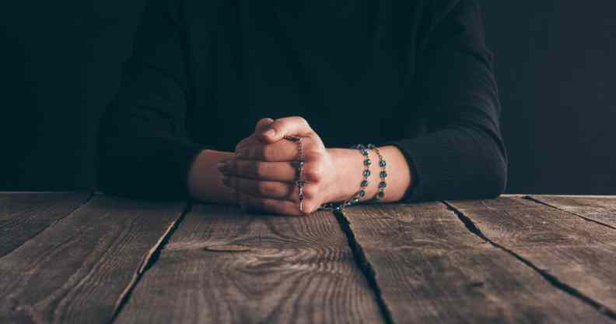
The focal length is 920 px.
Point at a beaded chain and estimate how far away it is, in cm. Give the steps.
Location: (299, 169)
Endpoints: (296, 136), (302, 211)
Size in the image = √((302 − 296)² + (211 − 136)²) = 75 px
True size ≈ 8.3 cm
Distance = focal length × true size ÷ size in the image = 920 × 8.3 ÷ 75 = 101.8 cm
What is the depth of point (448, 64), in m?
1.30
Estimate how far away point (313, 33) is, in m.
1.38
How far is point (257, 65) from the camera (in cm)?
139.2
